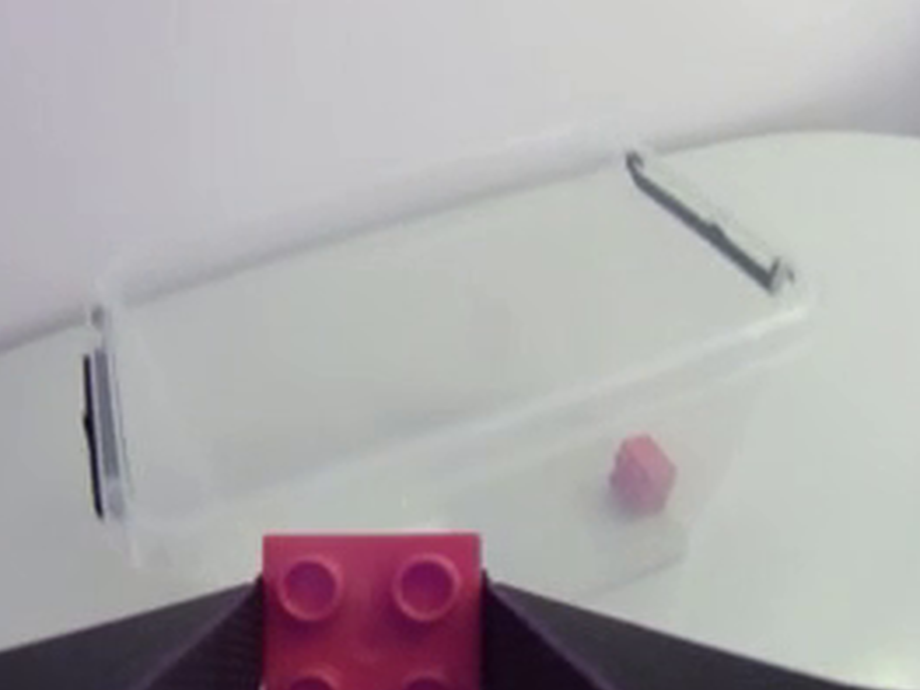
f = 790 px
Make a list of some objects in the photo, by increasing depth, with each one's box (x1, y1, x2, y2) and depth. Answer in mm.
- clear plastic container: [87, 158, 812, 595], 319 mm
- small pink block: [609, 434, 679, 515], 331 mm

